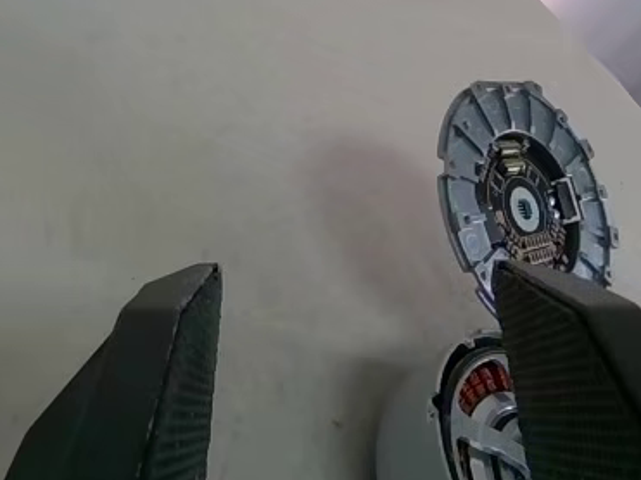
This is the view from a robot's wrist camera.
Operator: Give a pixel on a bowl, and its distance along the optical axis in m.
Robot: Not in frame
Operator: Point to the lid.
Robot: (x=524, y=206)
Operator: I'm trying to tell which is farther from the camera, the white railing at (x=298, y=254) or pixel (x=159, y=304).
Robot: Not in view
